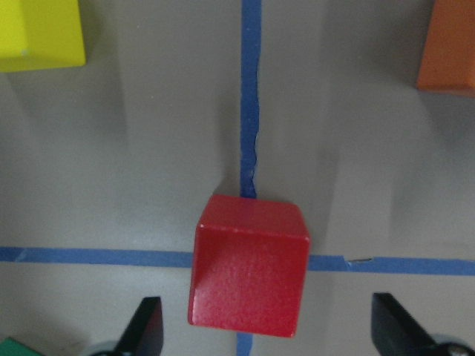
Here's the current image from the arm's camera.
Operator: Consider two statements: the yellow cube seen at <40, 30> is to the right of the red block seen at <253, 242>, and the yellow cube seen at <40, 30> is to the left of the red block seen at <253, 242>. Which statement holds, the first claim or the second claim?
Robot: the second claim
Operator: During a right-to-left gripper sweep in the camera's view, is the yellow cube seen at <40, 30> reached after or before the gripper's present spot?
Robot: after
